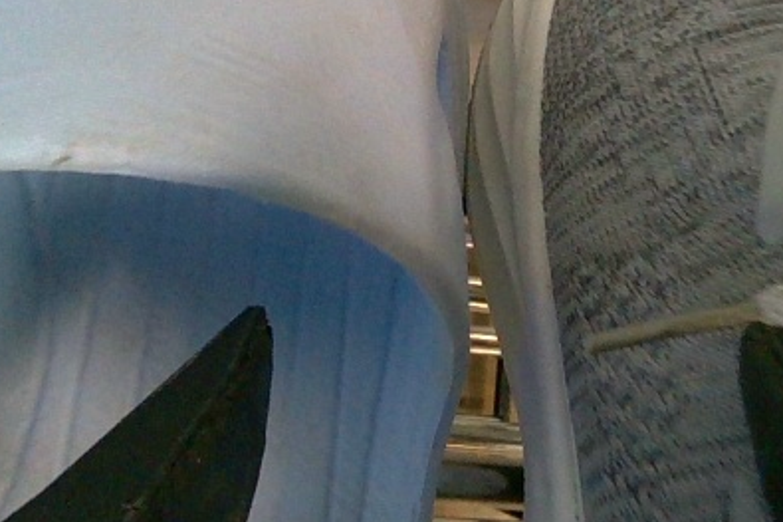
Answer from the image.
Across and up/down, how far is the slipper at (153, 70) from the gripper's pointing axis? It's 0.042 m to the left and 0.033 m up.
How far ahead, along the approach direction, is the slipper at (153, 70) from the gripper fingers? The slipper at (153, 70): 0.007 m.
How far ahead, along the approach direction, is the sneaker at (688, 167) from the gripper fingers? The sneaker at (688, 167): 0.027 m.
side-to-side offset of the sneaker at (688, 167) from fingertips Something like 0.028 m to the right.
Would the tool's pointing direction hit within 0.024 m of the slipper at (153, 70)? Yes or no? No
